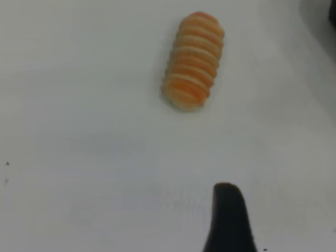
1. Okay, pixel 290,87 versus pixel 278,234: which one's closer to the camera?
It looks like pixel 278,234 is nearer.
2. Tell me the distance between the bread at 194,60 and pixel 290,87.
roughly 14.3 cm
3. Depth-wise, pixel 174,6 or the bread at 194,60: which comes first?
The bread at 194,60 is nearer the lens.
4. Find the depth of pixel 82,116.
Roughly 51.3 cm.
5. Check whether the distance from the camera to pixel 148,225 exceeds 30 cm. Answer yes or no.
Yes
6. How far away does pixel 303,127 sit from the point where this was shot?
Estimated at 54.7 cm.
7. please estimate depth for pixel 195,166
Around 50.2 cm.
